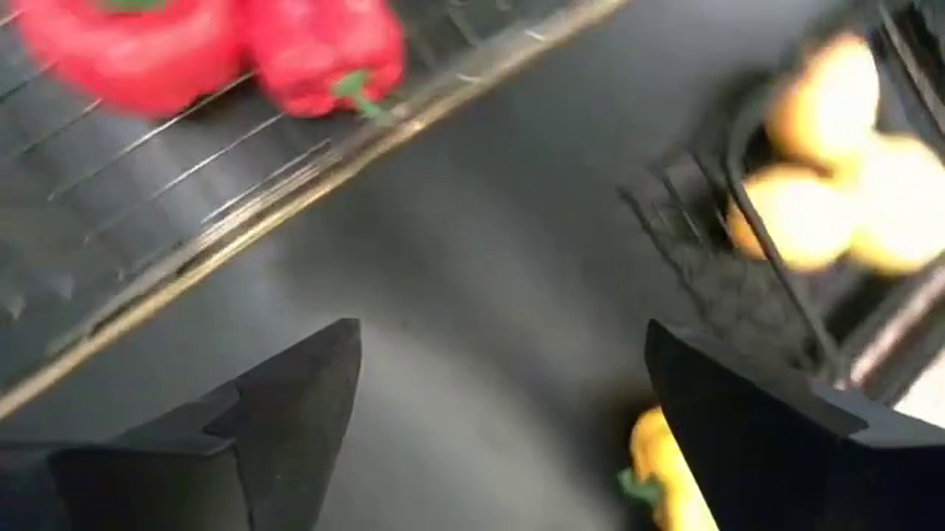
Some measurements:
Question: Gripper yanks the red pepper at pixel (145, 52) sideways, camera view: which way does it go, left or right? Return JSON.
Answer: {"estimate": "right"}

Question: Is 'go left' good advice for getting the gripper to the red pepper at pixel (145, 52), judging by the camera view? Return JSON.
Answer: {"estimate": "yes"}

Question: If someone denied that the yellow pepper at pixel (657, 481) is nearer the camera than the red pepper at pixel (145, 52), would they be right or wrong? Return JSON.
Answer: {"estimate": "right"}

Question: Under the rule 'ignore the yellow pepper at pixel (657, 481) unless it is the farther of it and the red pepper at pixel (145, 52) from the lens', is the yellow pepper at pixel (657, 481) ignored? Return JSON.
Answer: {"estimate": "no"}

